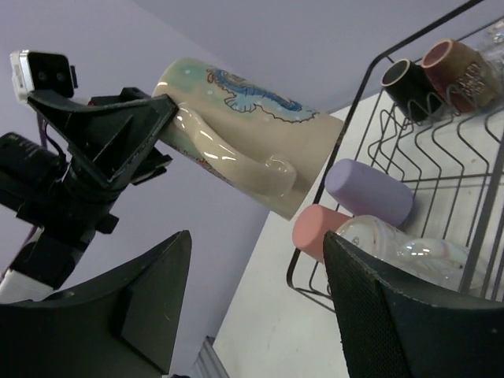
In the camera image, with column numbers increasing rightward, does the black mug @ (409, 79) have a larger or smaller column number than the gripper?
larger
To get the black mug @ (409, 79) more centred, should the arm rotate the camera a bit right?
yes
